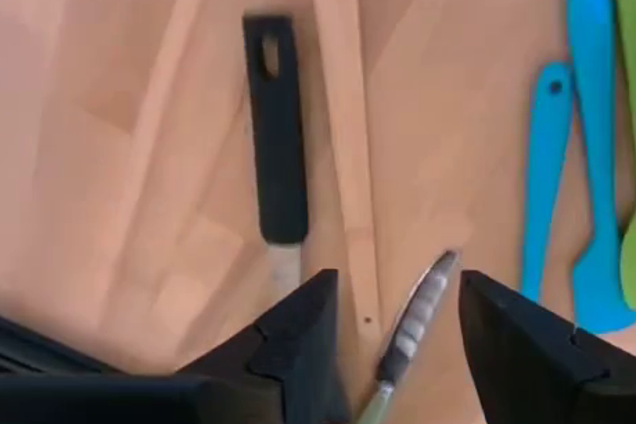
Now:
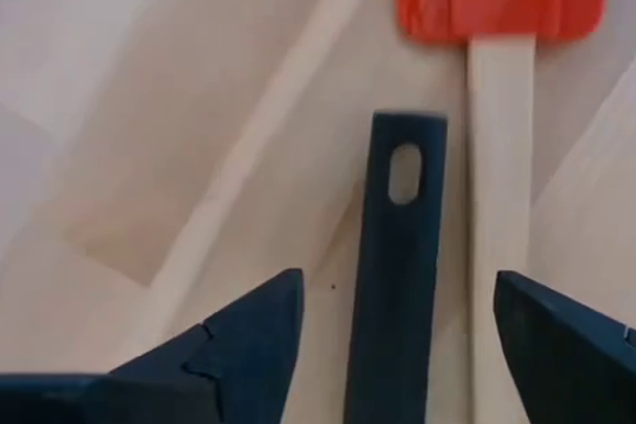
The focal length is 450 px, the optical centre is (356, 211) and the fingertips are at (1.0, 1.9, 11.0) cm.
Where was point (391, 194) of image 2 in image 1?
[267, 67]
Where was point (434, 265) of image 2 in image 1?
[299, 117]
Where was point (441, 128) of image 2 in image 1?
[288, 24]
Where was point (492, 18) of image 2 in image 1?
out of view
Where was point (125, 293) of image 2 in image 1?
[117, 137]
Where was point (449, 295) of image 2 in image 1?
[317, 135]
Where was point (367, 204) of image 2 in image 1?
[250, 80]
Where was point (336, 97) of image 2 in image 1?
out of view
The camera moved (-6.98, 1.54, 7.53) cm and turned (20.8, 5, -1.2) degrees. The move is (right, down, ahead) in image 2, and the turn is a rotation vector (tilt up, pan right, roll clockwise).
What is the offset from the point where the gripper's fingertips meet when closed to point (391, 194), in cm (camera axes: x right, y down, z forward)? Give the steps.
In image 1: (267, 67)
Lens distortion: small
With the camera's turn undone = (267, 67) rotated by (-20.8, -5, 1.2) degrees = (232, 232)
Disparity in x = 232 - 391 = -159 px
Pixels from centre = 232 - 356 = -124 px
Depth = (focal length * move right - pixels from centre * move ahead) / disparity = (450 * (-6.98) - (-124) * 7.53) / (-159) = (-3141 - (-933.72)) / (-159) = -2207.28 / (-159) = 13.9 cm
Right of the camera = (x - centre x) * depth / focal length = (391 - 356) * 13.9 / 450 = 1.1 cm
Down from the camera = (y - centre y) * depth / focal length = (194 - 211) * 13.9 / 450 = -0.5 cm
Offset = (right, down, depth) - fingertips = (1.1, -0.5, 13.9) - (1.0, 1.9, 11.0) = (0.1, -2.4, 2.9) cm
Would closing now pinch that exact spot? no
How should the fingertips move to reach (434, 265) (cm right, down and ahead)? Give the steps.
In image 1: (299, 117)
Lens distortion: small
With the camera's turn undone = (299, 117) rotated by (-20.8, -5, 1.2) degrees = (259, 281)
Disparity in x = 259 - 434 = -175 px
Pixels from centre = 259 - 356 = -97 px
Depth = (focal length * move right - pixels from centre * move ahead) / disparity = (450 * (-6.98) - (-97) * 7.53) / (-175) = (-3141 - (-730.41)) / (-175) = -2410.59 / (-175) = 13.8 cm
Right of the camera = (x - centre x) * depth / focal length = (434 - 356) * 13.8 / 450 = 2.4 cm
Down from the camera = (y - centre y) * depth / focal length = (265 - 211) * 13.8 / 450 = 1.7 cm
Offset = (right, down, depth) - fingertips = (2.4, 1.7, 13.8) - (1.0, 1.9, 11.0) = (1.4, -0.2, 2.8) cm
Would closing now pinch that exact spot? no
